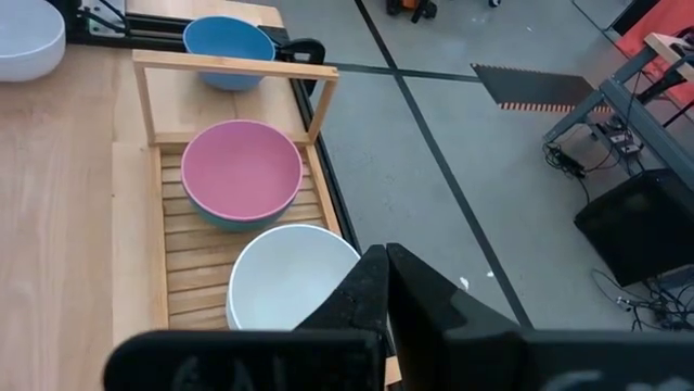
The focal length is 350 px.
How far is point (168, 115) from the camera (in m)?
0.56
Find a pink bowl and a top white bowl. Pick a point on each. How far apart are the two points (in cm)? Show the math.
Pink bowl: pixel (242, 159), depth ≈ 49.1 cm
Top white bowl: pixel (33, 23), depth ≈ 51.8 cm
Difference across the image ≈ 38.3 cm
Depth difference = 51.8 − 49.1 = 2.7 cm
Total distance = √(difference across the image² + depth difference²) = √(38.3² + 2.7²) = 38.4 cm
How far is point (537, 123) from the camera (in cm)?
256.9
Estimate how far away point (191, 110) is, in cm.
58.0
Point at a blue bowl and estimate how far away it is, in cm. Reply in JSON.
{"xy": [218, 36], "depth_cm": 63.4}
